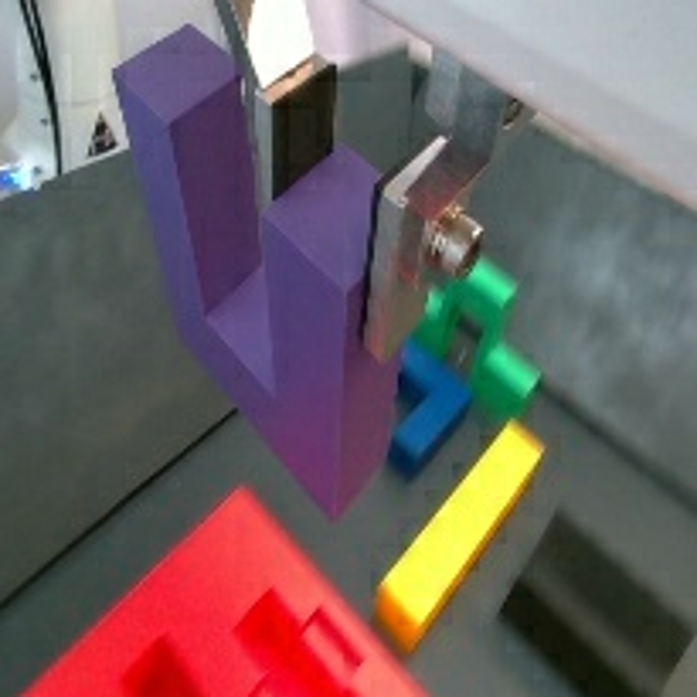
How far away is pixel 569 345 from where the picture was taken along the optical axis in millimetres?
619

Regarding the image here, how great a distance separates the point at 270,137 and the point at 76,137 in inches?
20.52

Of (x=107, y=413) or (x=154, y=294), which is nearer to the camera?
(x=107, y=413)

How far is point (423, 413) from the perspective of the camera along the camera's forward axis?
0.53 meters

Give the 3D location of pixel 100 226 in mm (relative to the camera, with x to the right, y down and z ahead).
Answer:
(-210, -78, 437)

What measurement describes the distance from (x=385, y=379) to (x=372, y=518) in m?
0.32

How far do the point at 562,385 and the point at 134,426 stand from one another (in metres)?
0.46

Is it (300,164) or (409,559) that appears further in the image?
(409,559)

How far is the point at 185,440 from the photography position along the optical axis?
47.9cm

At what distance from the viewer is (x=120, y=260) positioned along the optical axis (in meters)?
0.45

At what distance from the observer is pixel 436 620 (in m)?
0.43

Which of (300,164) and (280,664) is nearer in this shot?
(300,164)

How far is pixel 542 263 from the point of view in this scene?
0.64 m

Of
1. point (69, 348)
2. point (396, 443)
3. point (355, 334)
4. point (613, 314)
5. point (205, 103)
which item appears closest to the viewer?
point (355, 334)

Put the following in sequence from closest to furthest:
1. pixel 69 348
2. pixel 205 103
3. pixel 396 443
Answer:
pixel 205 103 < pixel 69 348 < pixel 396 443

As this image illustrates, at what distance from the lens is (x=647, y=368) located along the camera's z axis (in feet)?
1.93

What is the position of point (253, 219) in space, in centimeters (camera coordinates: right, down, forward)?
(-3.6, -3.7, 20.2)

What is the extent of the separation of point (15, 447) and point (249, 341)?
0.941 feet

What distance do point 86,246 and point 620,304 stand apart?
54.5 centimetres

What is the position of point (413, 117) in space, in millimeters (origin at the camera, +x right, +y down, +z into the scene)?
(85, -233, 736)

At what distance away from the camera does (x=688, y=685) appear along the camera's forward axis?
0.44 metres

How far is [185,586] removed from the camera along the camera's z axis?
0.35 m

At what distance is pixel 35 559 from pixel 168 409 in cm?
14.0
